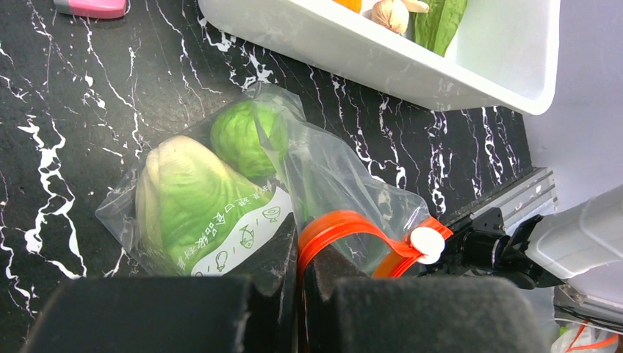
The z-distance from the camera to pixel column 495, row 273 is 446 millimeters.
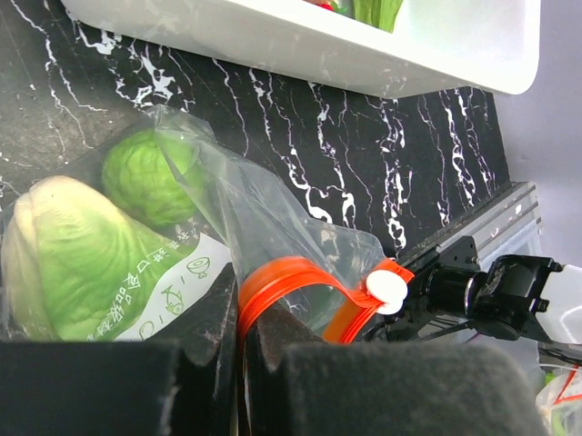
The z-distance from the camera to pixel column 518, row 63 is 390 millimeters.
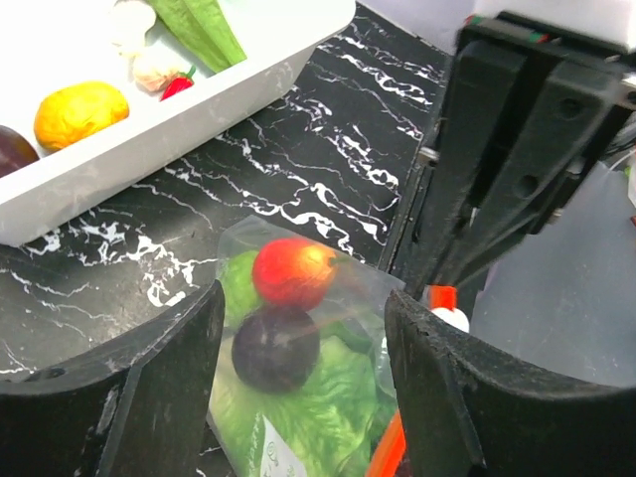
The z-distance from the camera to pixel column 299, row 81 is 565 millimeters.
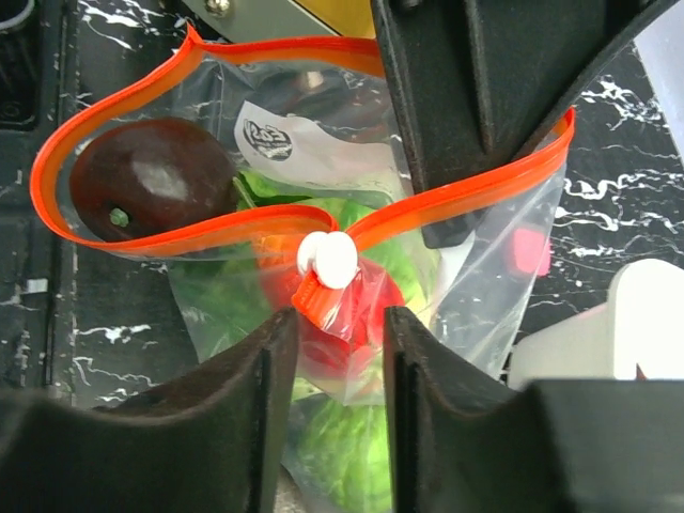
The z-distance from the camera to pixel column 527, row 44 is 114 millimeters.
